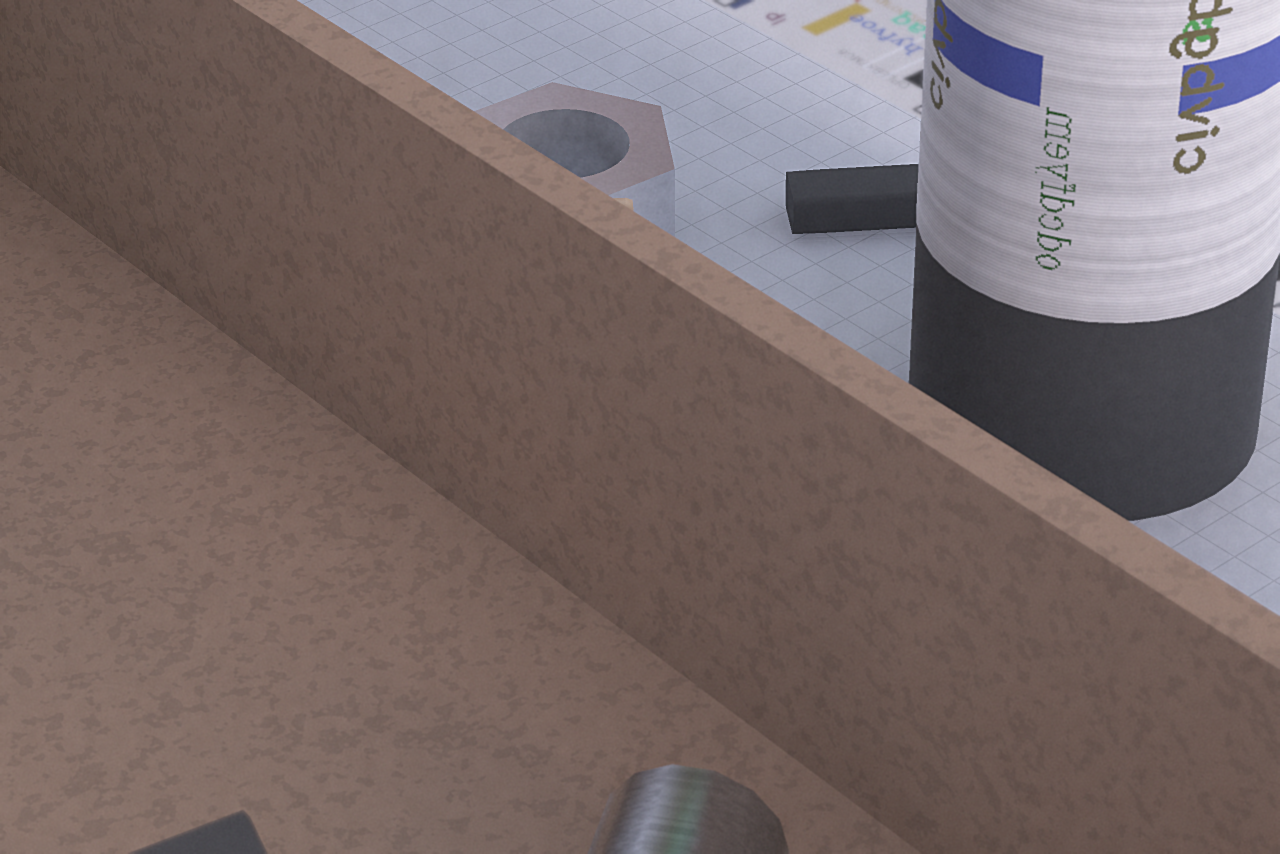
distance between the plug at pixel (852, 199) and pixel (907, 679) (centimetres)	16.8
distance between pixel (556, 119) and pixel (1269, 768) (centimetres)	24.8
distance between pixel (138, 622) and pixel (141, 29) (centimetres)	10.8
distance between pixel (677, 280) and pixel (280, 621) (centimetres)	9.6
